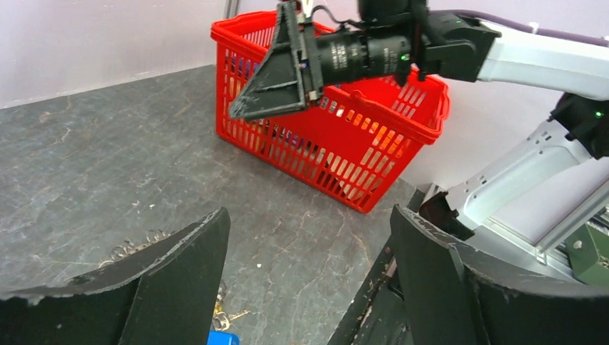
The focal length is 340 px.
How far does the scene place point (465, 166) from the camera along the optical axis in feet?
2.693

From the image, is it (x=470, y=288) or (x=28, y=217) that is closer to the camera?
(x=470, y=288)

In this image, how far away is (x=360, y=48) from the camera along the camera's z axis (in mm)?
360

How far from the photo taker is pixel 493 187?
0.497 metres

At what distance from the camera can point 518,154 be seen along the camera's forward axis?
1.578 feet

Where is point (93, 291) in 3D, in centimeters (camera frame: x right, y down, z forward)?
(-3.9, 2.2, 6.3)

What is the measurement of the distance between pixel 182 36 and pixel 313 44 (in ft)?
2.243

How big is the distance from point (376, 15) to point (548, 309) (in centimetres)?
34.5

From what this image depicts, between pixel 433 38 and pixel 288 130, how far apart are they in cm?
36.3

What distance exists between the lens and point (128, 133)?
679 millimetres

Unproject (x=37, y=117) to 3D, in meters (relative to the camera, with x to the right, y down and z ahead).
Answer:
(-0.498, -0.103, 0.638)

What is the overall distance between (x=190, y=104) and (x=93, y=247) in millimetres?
441

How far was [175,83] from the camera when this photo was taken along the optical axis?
2.890 feet

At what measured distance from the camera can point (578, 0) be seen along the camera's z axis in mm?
596

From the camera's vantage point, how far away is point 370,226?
2.247 feet

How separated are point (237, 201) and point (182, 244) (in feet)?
1.756

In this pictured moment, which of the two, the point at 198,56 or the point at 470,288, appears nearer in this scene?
the point at 470,288

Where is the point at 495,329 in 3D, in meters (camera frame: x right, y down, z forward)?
(0.038, 0.031, 0.065)

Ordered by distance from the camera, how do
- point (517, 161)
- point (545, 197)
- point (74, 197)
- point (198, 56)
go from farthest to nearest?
point (198, 56)
point (545, 197)
point (74, 197)
point (517, 161)

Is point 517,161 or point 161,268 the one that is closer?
point 161,268

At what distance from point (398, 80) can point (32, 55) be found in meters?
0.674

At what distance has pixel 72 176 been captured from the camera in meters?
0.560

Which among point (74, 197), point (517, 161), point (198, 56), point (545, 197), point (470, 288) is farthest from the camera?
point (198, 56)
